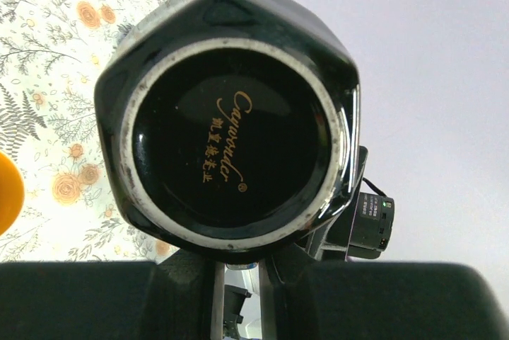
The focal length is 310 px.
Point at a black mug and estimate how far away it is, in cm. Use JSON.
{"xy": [227, 88], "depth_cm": 7.3}
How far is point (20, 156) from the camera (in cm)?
36.3
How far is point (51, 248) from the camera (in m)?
0.39
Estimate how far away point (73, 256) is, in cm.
41.6
